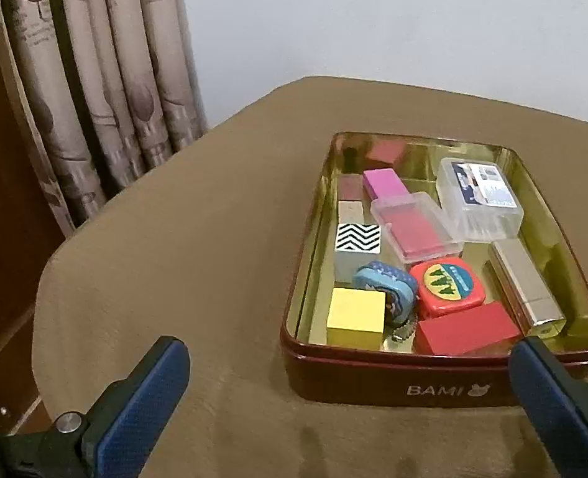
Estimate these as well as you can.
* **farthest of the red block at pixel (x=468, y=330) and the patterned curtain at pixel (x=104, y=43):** The patterned curtain
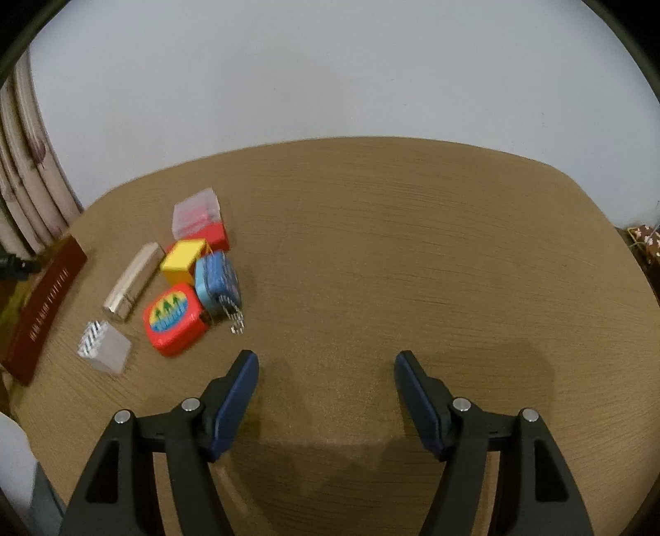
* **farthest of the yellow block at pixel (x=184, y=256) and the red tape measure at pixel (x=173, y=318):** The yellow block
